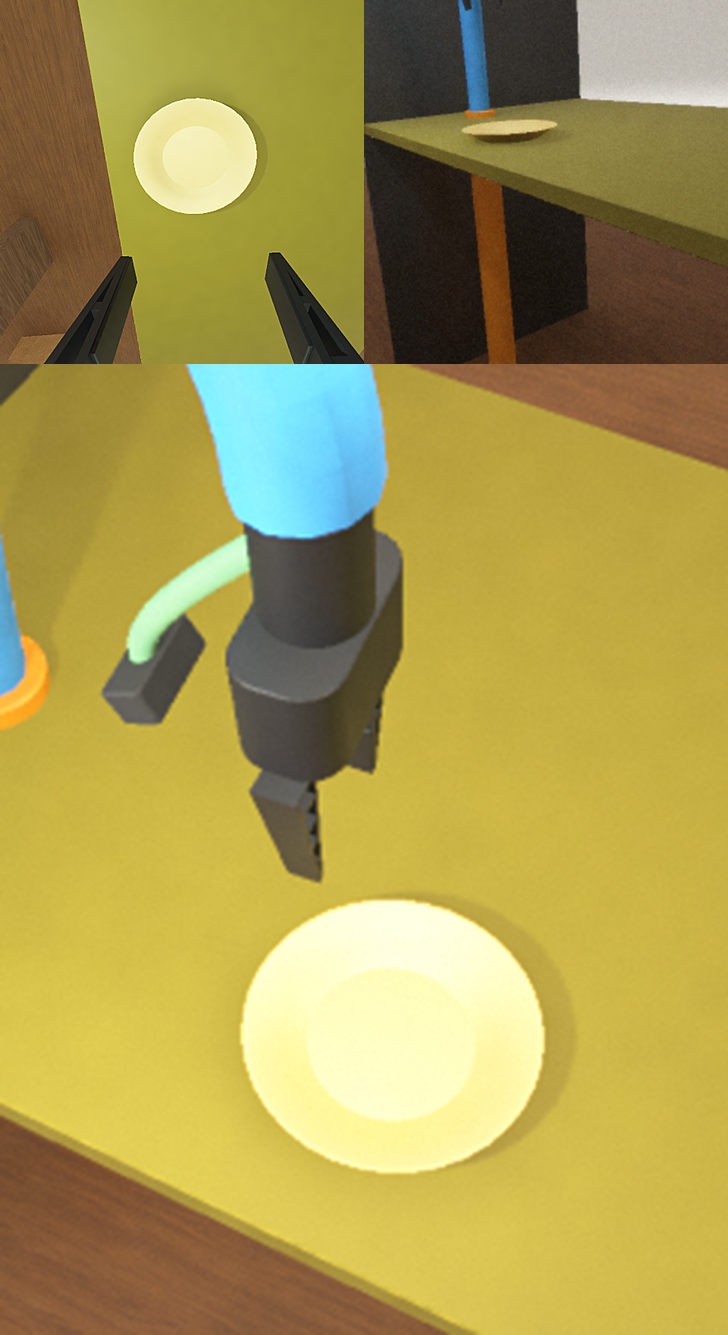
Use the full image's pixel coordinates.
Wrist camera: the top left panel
Operator: What is the distance between the camera and the plate at pixel [195, 156] in centimetres?
Robot: 34.5
Operator: Which is at less depth: the point at [24, 37] or the point at [329, 137]?
Robot: point at [329, 137]
Operator: Along the viewing direction, how far away is the point at [179, 150] in centimetres?
Robot: 34.1
Operator: Guess how far the point at [113, 160] is from the lens. Use centimetres.
Robot: 35.4
Operator: What's the length of the vector from the plate at pixel [195, 156] to the point at [329, 137] in centimetres?
Robot: 23.8
